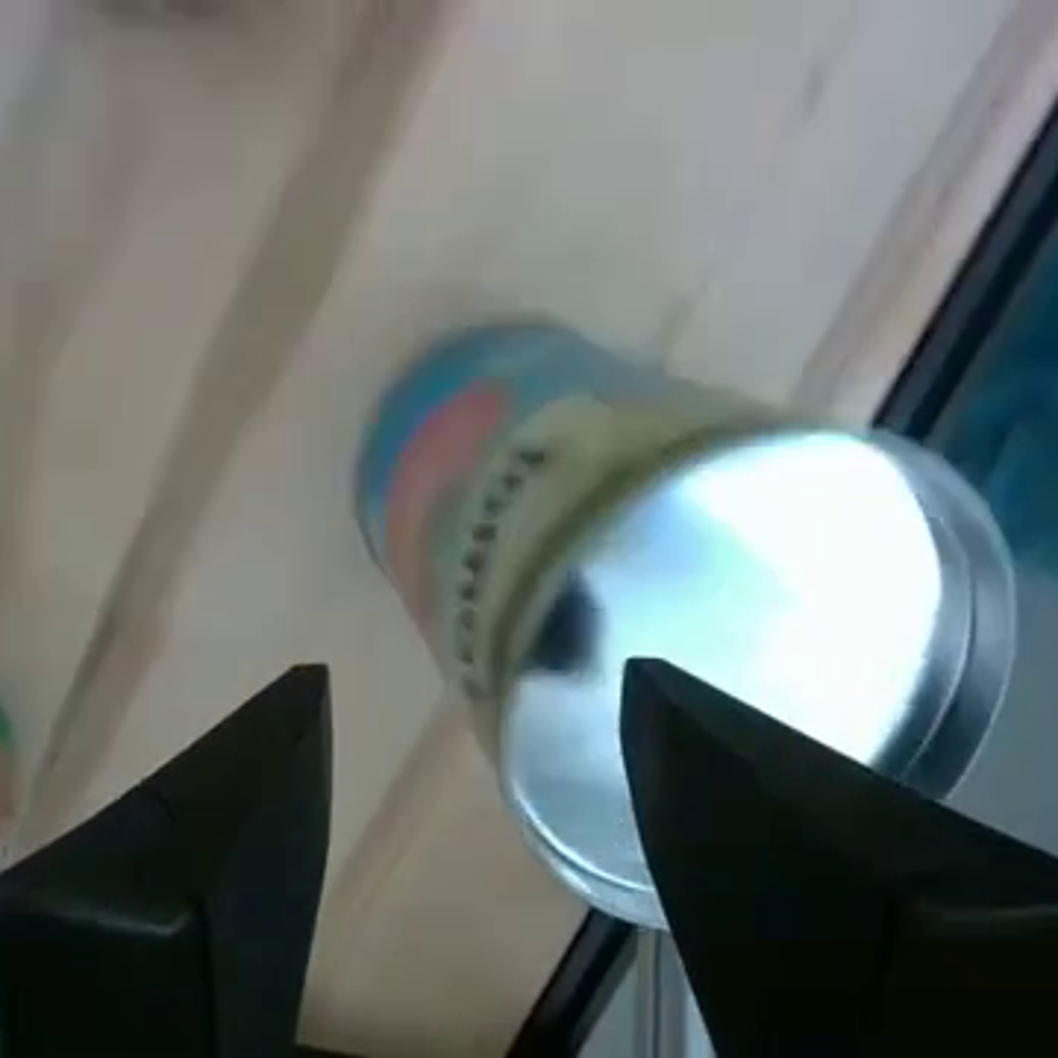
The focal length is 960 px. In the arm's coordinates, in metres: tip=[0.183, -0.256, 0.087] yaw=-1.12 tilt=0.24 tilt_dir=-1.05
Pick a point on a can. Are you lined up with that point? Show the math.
Can: at (609, 515)
Going straight down, the gripper lands at: (423, 624)
Gap right in the image ≈ 0.016 m
Gap up in the image ≈ 0.020 m
Image right, in the arm's axes = (cos(yaw), sin(yaw)) = (cos(-1.12), sin(-1.12)) = (0.436, -0.900)
Image up, in the arm's axes = (-sin(yaw), cos(yaw)) = (0.900, 0.436)
Move = gap right * image right + gap up * image up = 0.016 * (0.436, -0.900) + 0.020 * (0.900, 0.436) = (0.025, -0.006) m
Target = tip + move = (0.183, -0.256) + (0.025, -0.006) = (0.208, -0.262) m
Length of the move = sqrt(0.025^2 + (-0.006)^2) = 0.026 m
Lined up (within 0.02 m)? 0.026 >= 0.02, so no
